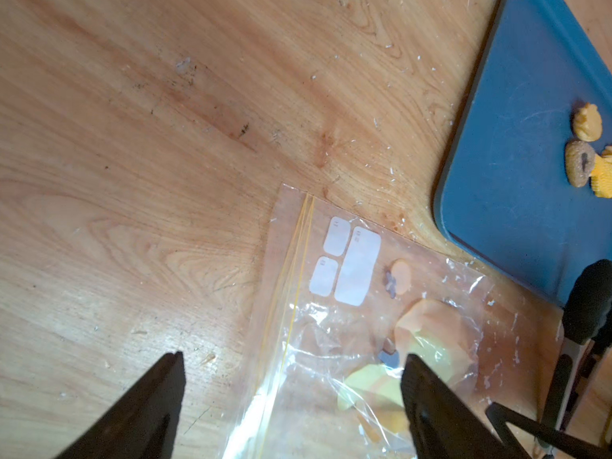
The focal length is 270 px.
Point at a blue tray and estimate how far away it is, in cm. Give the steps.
Position in the image: (506, 201)
Edge pixels: (512, 279), (593, 46)
Size in the image = √((593 - 512)² + (279 - 46)²) = 247 px
Physical size ≈ 27.1 cm
Depth = focal length × physical size / size in the image = 270 × 27.1 / 247 = 29.6 cm
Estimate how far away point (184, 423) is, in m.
0.170
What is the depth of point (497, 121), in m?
0.262
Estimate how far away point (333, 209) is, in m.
0.203
